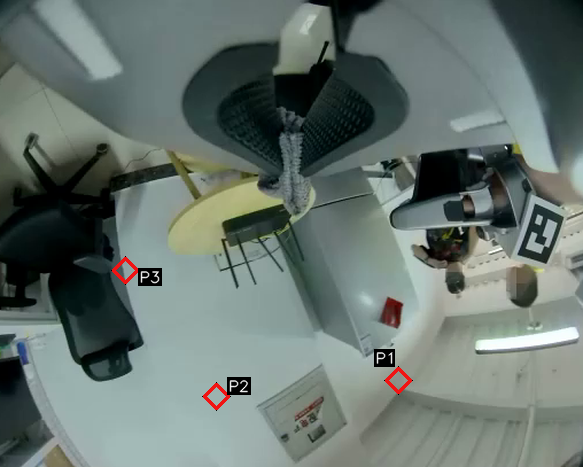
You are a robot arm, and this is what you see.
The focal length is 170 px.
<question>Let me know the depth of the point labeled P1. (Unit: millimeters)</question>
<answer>1135mm</answer>
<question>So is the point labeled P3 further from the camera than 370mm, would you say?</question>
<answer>Yep</answer>
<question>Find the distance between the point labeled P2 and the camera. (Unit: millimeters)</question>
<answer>584mm</answer>
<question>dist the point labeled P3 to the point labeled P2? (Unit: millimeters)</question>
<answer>780mm</answer>
